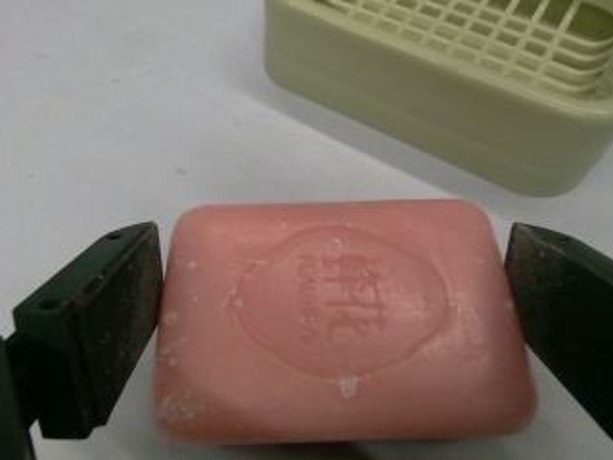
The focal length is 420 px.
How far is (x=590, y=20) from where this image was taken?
15.1 cm

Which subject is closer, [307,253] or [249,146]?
[307,253]

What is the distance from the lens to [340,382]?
0.235 ft

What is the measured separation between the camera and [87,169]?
136 mm

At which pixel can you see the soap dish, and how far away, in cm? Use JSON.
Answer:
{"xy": [428, 104], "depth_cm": 12.7}

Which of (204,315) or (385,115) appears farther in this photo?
(385,115)

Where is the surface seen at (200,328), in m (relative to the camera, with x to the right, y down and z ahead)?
(-0.020, 0.018, 0.076)

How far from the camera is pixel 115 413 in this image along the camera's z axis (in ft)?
0.331

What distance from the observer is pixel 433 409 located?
0.071 metres

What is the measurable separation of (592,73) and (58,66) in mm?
193

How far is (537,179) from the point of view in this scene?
0.128m

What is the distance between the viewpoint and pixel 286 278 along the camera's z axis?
0.079 meters

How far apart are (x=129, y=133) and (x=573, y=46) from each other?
0.527 ft

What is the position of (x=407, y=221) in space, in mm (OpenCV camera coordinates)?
(20, -2, 85)

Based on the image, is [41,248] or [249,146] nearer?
[41,248]

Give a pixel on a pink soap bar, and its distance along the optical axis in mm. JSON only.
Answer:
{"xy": [341, 326], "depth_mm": 75}

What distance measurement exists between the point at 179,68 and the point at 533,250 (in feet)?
0.460

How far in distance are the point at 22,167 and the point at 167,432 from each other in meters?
0.111

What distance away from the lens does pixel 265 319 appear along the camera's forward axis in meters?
0.076
